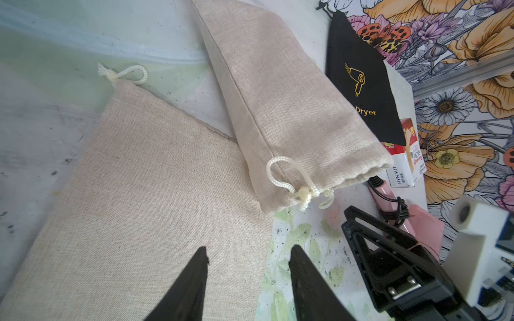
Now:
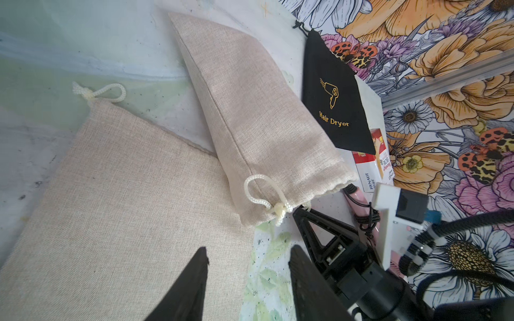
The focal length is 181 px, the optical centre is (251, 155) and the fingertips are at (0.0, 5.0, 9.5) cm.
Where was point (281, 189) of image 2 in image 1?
[306, 172]
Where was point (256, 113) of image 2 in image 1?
[279, 92]
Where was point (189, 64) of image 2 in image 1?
[209, 45]
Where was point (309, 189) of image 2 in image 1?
[338, 172]
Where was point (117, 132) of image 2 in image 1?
[140, 113]
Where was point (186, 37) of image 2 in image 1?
[206, 16]
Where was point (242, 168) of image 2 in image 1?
[264, 151]
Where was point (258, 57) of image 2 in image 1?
[281, 34]
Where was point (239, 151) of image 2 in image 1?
[260, 133]
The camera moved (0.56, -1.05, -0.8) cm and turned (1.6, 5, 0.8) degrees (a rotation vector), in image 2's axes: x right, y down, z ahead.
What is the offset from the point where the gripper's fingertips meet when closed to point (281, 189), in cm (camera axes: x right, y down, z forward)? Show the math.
In image 1: (306, 172)
Lens distortion: small
Without the rotation = (306, 172) rotated by (-1.6, -5, -0.8) degrees = (290, 176)
Disparity in y = 176 − 189 = -13 px
Pixels from centre = 176 − 155 = 21 px
Depth = (focal length × move down − pixels from centre × move ahead) / disparity = (181 × (-1.05) − 21 × (-0.8)) / (-13) = (-190.05 − (-16.8)) / (-13) = -173.25 / (-13) = 13.3 cm
Right of the camera = (x − centre x) × depth / focal length = (281 − 251) × 13.3 / 181 = 2.2 cm
Down from the camera = (y − centre y) × depth / focal length = (189 − 155) × 13.3 / 181 = 2.5 cm
Offset = (right, down, depth) − fingertips = (2.2, 2.5, 13.3) − (0.0, 5.0, 9.5) = (2.2, -2.5, 3.8) cm
Between the fingers? no
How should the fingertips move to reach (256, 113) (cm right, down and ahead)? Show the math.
In image 1: (279, 92)
Lens distortion: small, but non-square pixels can throw off triangulation
Estimated depth ≈ 17.1 cm
Right of the camera ≈ 0.4 cm
Down from the camera ≈ -3.7 cm
Offset = (right, down, depth) − fingertips = (0.4, -3.7, 17.1) − (0.0, 5.0, 9.5) = (0.4, -8.7, 7.6) cm
Between the fingers? no
